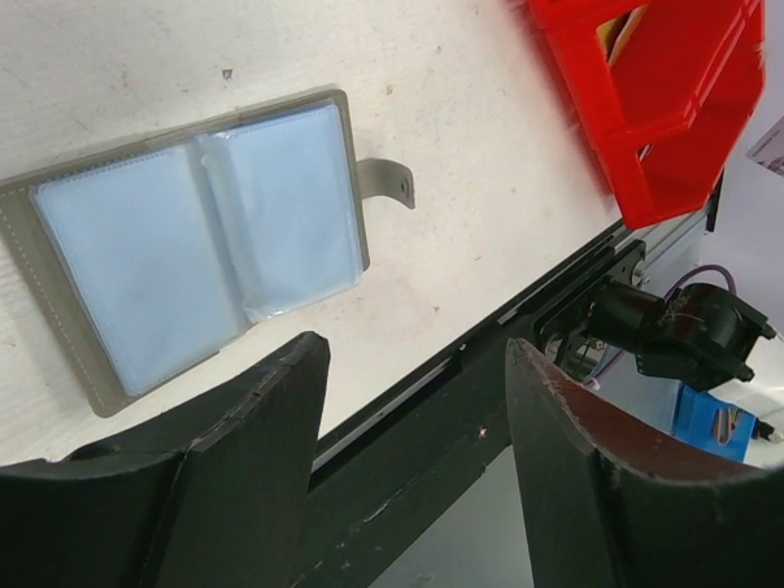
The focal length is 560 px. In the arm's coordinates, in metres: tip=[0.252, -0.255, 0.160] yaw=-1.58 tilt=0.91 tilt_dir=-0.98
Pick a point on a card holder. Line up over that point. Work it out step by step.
Card holder: pixel (186, 234)
Spot straight below the gripper: (182, 227)
Gap right in the image ≈ 0.001 m
Gap up in the image ≈ -0.004 m
Image right, in the arm's axes = (cos(yaw), sin(yaw)) = (cos(-1.58), sin(-1.58)) = (-0.009, -1.000)
Image up, in the arm's axes = (-sin(yaw), cos(yaw)) = (1.000, -0.009)
Move = gap right * image right + gap up * image up = 0.001 * (-0.009, -1.000) + (-0.004) * (1.000, -0.009) = (-0.004, -0.001) m
Target = tip + move = (0.252, -0.255) + (-0.004, -0.001) = (0.248, -0.256) m
Length of the move = sqrt((-0.004)^2 + (-0.001)^2) = 0.004 m
Already lined up (within 0.02 m)? 0.004 < 0.02, so yes
